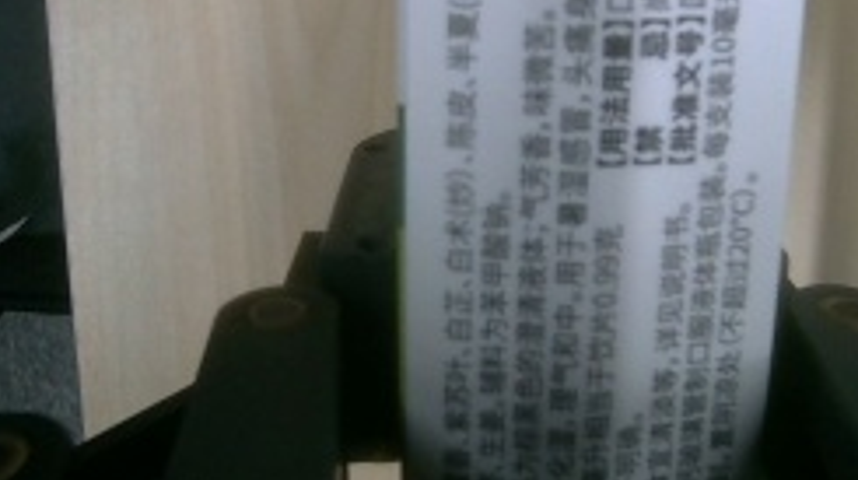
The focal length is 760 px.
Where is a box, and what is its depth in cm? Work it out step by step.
Pixel: (607, 68)
Opposite edges: (400, 136), (789, 136)
Size in pixels = 789 - 400 = 389 px
Real size ≈ 3.2 cm
Distance = focal length × real size / size in pixels = 760 × 3.2 / 389 = 6.3 cm
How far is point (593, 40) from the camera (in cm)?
5.9
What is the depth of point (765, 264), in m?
0.066
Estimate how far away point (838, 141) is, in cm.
18.8
